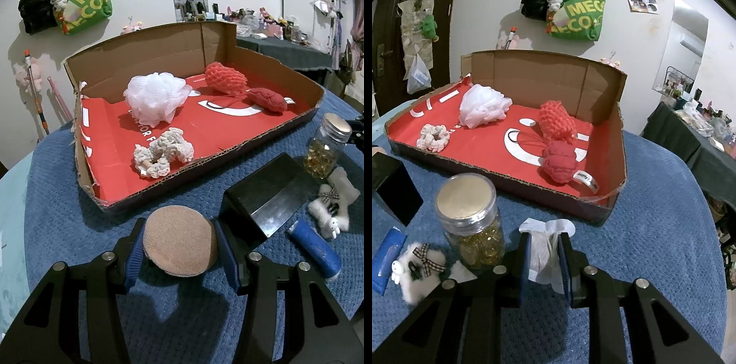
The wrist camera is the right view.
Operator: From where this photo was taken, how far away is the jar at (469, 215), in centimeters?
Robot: It's roughly 8.2 centimeters from the lens.
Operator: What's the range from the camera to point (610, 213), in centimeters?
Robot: Somewhere near 15.4 centimeters.
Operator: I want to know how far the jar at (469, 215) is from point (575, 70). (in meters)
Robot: I'd say 0.334 meters.
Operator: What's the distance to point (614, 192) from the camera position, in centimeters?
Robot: Estimated at 13.2 centimeters.
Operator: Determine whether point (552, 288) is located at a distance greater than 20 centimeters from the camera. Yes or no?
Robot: No.
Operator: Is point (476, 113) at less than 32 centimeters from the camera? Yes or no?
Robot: Yes.
